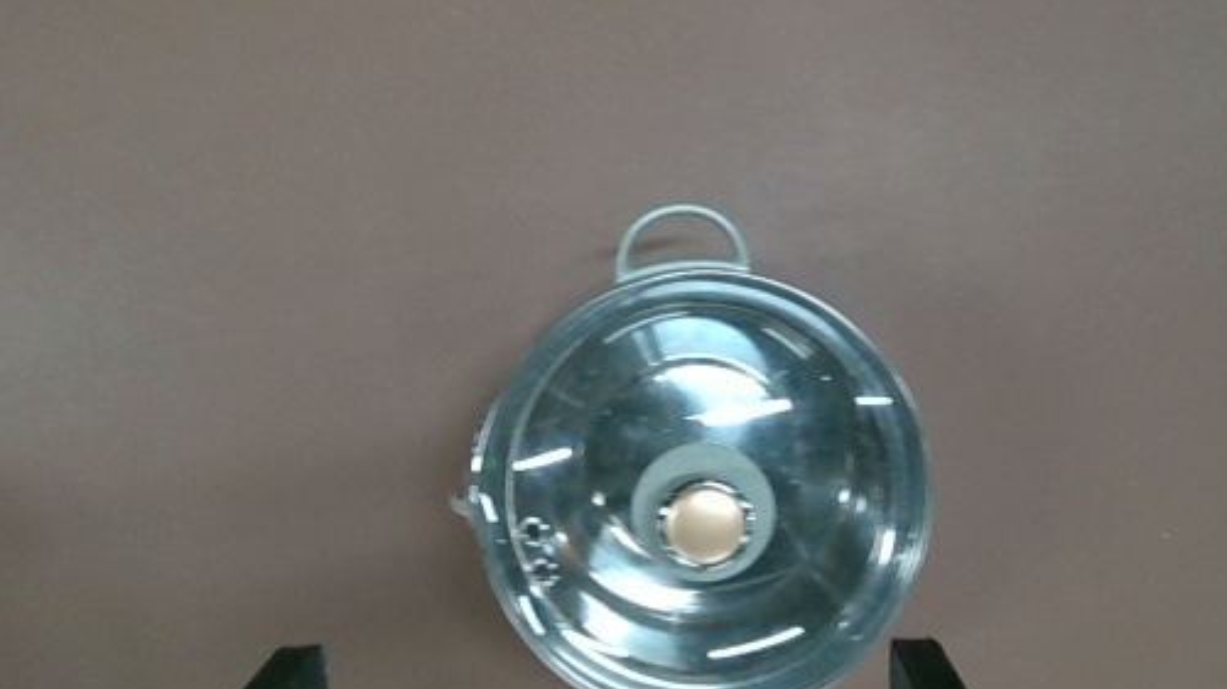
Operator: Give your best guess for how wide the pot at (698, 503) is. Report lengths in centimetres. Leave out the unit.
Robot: 23.8
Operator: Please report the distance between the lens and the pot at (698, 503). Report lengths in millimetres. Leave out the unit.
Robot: 452
